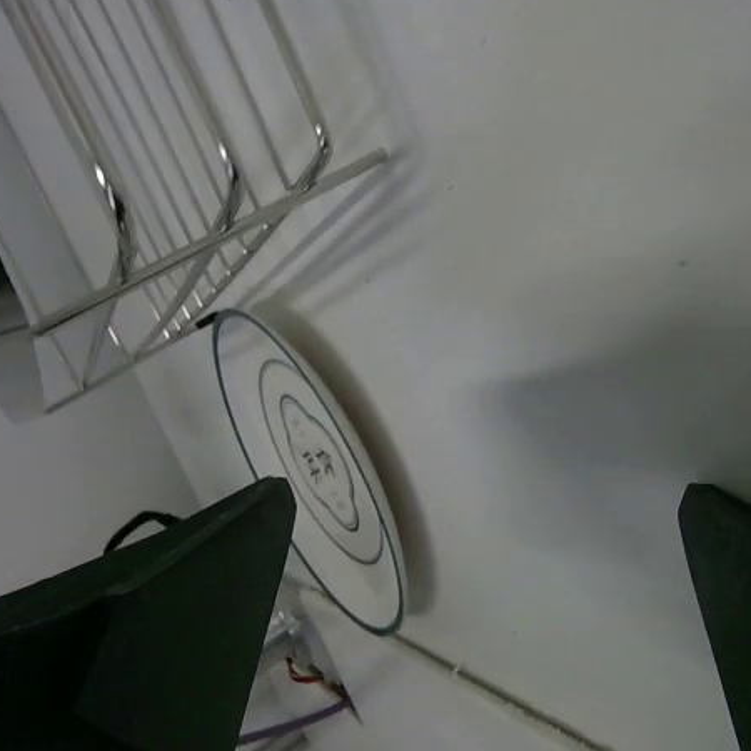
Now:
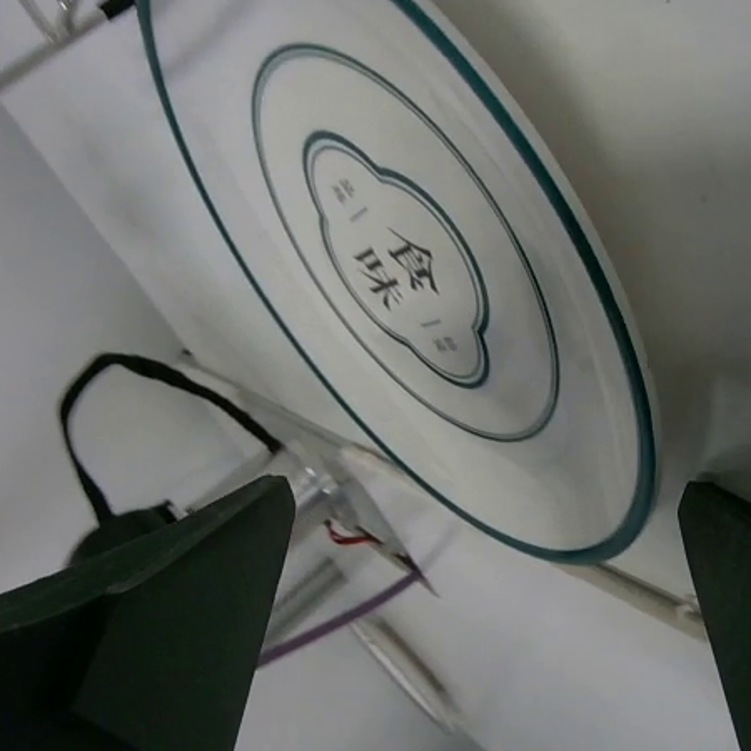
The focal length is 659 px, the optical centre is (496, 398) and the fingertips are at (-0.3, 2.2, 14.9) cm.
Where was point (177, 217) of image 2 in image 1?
[214, 424]
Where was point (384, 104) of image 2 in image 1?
[310, 391]
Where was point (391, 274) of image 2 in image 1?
[317, 466]
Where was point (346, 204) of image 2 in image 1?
[297, 428]
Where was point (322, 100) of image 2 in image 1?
[287, 383]
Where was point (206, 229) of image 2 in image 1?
[229, 432]
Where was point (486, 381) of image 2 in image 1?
[361, 525]
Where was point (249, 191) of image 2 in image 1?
[254, 417]
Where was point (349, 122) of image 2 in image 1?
[298, 394]
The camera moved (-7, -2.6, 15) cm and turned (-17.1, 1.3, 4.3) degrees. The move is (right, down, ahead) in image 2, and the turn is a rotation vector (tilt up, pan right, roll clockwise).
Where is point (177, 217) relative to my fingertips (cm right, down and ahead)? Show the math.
Same point in image 1: (214, 424)
Lens distortion: too large to triangulate
Depth ~ 32.9 cm
Right of the camera ~ -16.1 cm
Down from the camera ~ -9.1 cm
Offset = (right, down, depth) - fingertips = (-16.1, -9.1, 32.9) - (-0.3, 2.2, 14.9) = (-15.8, -11.3, 18.0) cm
If I closed now, would that point be between the fingertips? no
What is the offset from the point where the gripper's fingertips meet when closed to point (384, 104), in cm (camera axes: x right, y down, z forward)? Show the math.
Same point in image 1: (310, 391)
Lens distortion: small
Corrected for the turn = (310, 391) rotated by (17.1, -1.3, -4.3) degrees = (277, 203)
Parallax in x = 277 - 384 = -107 px
Pixels from centre = 277 - 496 = -219 px
Depth = (focal length * move right - pixels from centre * move ahead) / parallax = (659 * (-7) - (-219) * 15) / (-107) = (-4613 - (-3285)) / (-107) = -1328 / (-107) = 12.4 cm
Right of the camera = (x - centre x) * depth / focal length = (384 - 496) * 12.4 / 659 = -2.1 cm
Down from the camera = (y - centre y) * depth / focal length = (104 - 398) * 12.4 / 659 = -5.5 cm
Offset = (right, down, depth) - fingertips = (-2.1, -5.5, 12.4) - (-0.3, 2.2, 14.9) = (-1.8, -7.7, -2.5) cm
If I closed now, would that point be between the fingertips? no
